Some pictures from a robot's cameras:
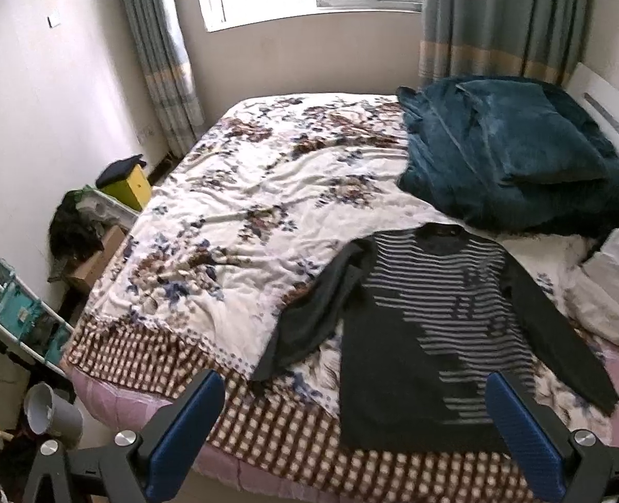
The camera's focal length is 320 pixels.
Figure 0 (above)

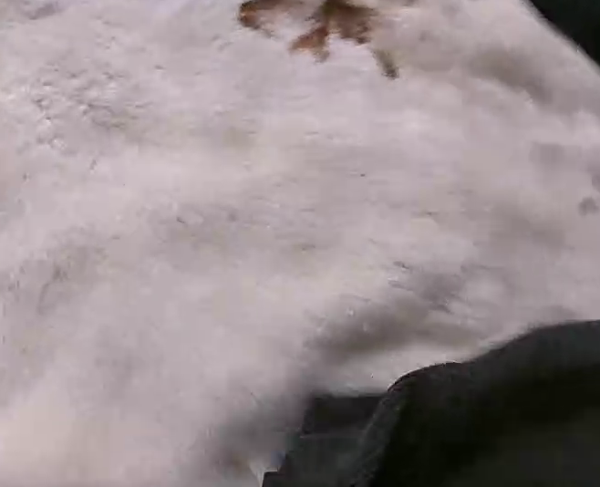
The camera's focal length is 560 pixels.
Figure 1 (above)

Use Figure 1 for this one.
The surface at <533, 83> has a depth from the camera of 240 millimetres.
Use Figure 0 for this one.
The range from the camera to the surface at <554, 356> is 534 millimetres.
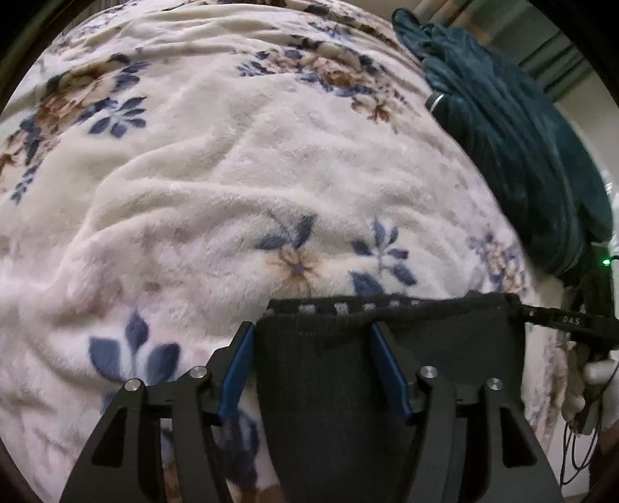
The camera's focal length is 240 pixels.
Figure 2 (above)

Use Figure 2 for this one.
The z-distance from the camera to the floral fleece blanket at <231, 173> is 132 millimetres.
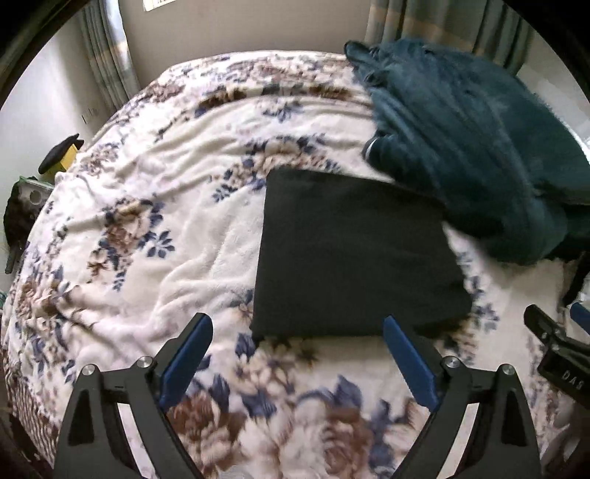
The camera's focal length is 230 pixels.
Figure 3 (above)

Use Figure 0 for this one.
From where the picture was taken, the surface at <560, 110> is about 843 millimetres away.
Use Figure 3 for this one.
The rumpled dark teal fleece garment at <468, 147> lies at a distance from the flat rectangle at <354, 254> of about 327 millimetres.
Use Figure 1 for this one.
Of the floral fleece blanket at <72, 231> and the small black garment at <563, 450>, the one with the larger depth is the small black garment.
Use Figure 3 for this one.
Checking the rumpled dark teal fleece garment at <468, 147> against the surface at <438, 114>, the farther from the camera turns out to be the surface at <438, 114>.
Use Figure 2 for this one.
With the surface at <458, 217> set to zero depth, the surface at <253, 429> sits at -132 millimetres.
